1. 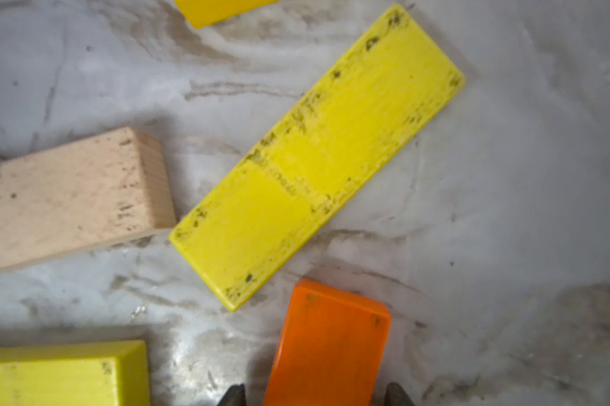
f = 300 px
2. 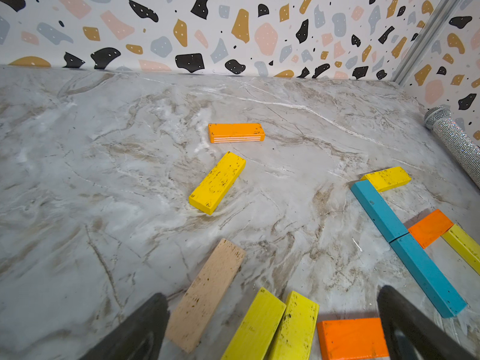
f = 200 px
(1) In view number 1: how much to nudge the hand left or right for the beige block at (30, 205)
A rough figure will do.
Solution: left 86 millimetres
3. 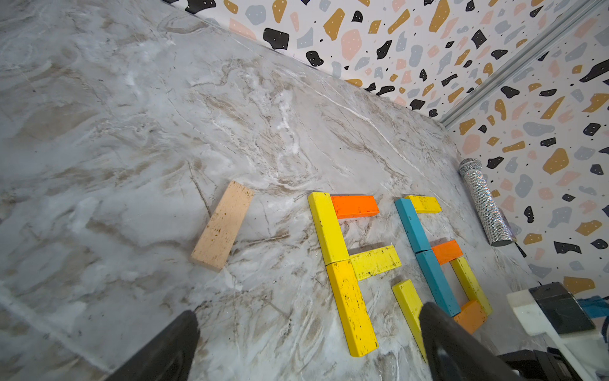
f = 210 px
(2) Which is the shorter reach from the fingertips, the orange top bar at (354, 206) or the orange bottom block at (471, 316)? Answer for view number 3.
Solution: the orange top bar
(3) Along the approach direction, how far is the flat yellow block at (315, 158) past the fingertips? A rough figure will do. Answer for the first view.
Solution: about 21 millimetres
